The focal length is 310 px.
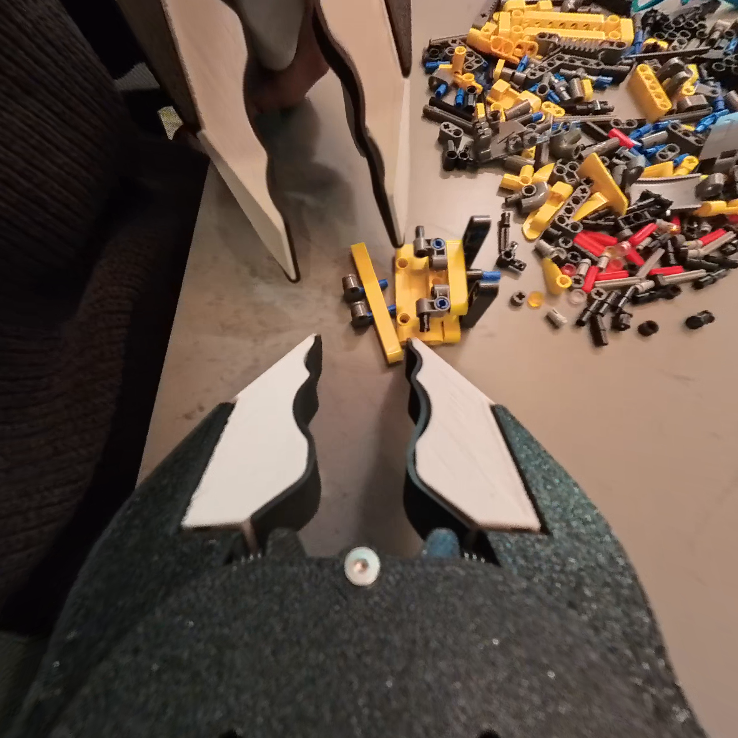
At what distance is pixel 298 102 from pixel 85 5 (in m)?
0.134

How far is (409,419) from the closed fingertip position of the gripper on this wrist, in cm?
4.4

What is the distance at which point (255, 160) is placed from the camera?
0.126 m

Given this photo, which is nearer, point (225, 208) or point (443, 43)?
point (225, 208)

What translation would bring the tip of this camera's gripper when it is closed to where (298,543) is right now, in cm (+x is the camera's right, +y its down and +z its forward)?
(-1.3, 4.7, -9.5)

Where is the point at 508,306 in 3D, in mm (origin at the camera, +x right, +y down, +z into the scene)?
(76, -34, 168)

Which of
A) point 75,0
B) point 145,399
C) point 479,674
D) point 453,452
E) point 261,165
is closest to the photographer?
point 479,674

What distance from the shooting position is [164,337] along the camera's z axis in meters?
0.173

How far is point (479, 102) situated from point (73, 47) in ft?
0.687

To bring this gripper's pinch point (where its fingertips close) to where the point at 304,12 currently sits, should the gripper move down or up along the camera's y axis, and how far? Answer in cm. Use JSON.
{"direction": "up", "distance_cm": 14.9}

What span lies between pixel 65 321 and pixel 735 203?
1.133 feet

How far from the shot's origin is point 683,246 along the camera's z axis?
6.65 inches

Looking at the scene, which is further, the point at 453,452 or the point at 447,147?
the point at 447,147

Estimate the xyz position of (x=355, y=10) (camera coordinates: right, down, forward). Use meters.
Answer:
(-0.005, -0.134, 0.116)

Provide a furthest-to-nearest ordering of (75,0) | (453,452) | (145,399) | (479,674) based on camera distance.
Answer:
(75,0), (145,399), (453,452), (479,674)

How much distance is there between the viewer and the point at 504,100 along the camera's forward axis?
0.670ft

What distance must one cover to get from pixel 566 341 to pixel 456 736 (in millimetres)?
166

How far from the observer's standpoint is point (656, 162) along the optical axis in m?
0.182

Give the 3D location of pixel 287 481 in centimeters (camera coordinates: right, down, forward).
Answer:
(-1.8, 2.5, 7.0)

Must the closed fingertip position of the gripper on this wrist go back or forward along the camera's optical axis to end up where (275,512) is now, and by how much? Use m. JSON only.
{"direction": "back", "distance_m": 0.088}

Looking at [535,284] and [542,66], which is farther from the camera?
[542,66]

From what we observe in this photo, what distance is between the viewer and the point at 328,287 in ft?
0.569

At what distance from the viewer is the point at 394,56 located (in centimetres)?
12.3

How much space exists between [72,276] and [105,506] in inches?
4.50

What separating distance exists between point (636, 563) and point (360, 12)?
24.9 centimetres

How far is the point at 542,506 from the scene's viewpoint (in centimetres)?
6.5

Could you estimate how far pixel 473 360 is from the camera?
161 millimetres
